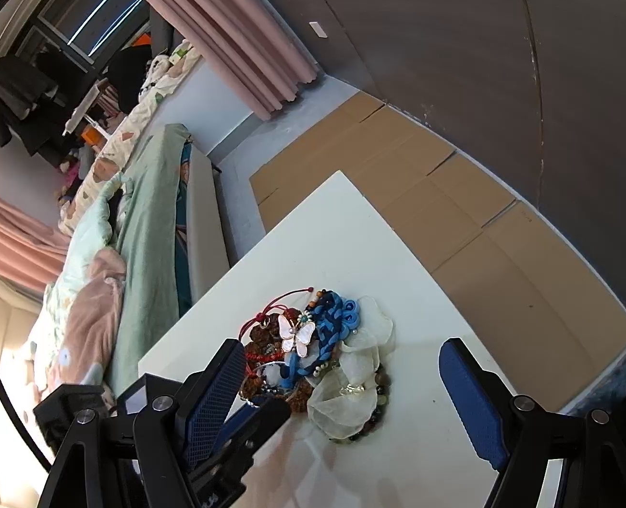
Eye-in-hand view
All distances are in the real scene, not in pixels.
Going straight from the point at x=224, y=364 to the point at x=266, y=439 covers 10.2 cm.
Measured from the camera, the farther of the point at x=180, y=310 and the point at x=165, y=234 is the point at x=165, y=234.
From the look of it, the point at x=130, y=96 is 140.3 cm from the camera.
